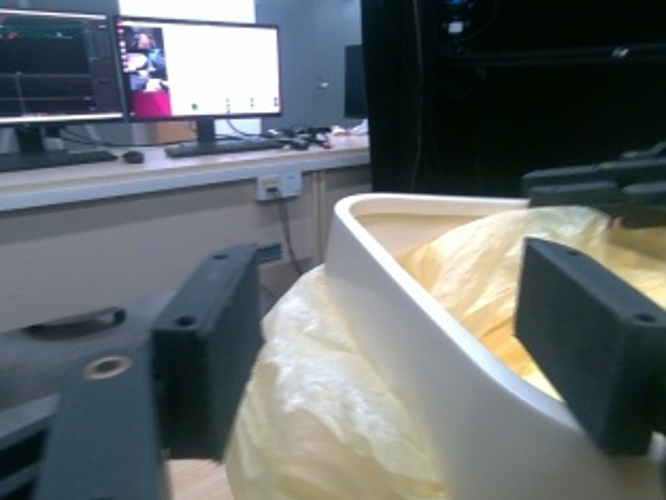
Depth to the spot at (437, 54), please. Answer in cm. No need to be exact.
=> That's 143 centimeters.
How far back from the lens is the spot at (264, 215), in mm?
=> 1638 millimeters, roughly.
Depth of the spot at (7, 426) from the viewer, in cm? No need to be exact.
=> Somewhere near 140 centimeters.
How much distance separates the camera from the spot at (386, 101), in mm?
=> Close to 1463 millimeters.
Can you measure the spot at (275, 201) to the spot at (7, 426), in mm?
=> Estimated: 1079 millimeters.
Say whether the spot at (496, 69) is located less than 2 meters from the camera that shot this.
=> Yes
